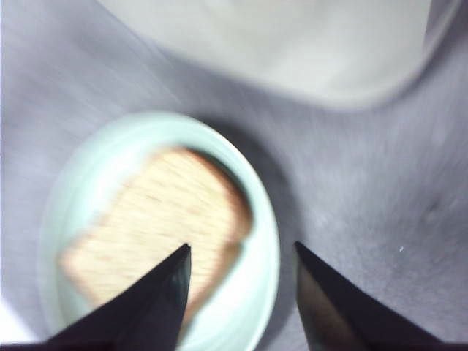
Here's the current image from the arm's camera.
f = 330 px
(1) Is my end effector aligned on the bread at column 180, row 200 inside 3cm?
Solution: no
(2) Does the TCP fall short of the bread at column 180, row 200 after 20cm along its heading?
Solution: no
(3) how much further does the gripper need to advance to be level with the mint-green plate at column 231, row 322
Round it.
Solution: Still 0.07m.
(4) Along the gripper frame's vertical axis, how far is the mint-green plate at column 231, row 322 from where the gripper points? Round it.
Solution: Move 0.11m down.
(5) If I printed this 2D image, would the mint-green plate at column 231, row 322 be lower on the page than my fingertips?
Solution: Yes.
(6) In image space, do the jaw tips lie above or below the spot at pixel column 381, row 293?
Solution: In the image, the jaw tips are above the spot at pixel column 381, row 293.
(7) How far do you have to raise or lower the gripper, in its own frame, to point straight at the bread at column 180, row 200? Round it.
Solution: It's 0.03m down.
